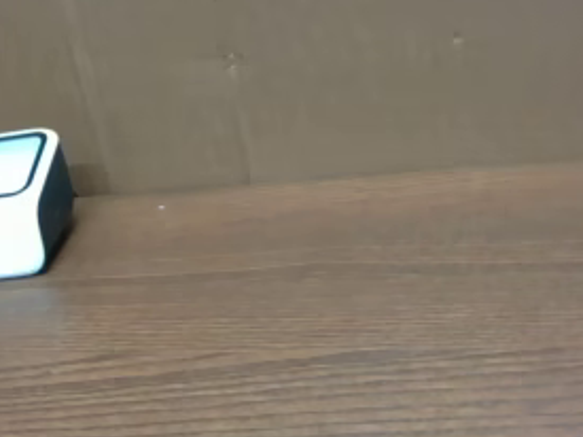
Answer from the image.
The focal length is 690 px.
ok so the scanner @ (1, 202) and the surface at (573, 391), which one is further away from the camera in this shot
The scanner @ (1, 202).
Less than 20 cm from the camera: is that where the surface at (41, 257) is?
No.
I want to know how far the surface at (130, 191) is from the camera. I need it in cm.
Around 69.0 cm.
How long would a straight line from the surface at (422, 198) to the scanner @ (1, 202) be? I need it in cm.
Around 34.5 cm.
What's the camera's distance to the surface at (422, 198)? I need it in cm.
Around 58.1 cm.
For this image, determine the depth of the surface at (312, 204). I need it in cm.
Around 59.9 cm.
I want to know how far the surface at (488, 319) is from the camera. I need it in cm.
Around 42.1 cm.
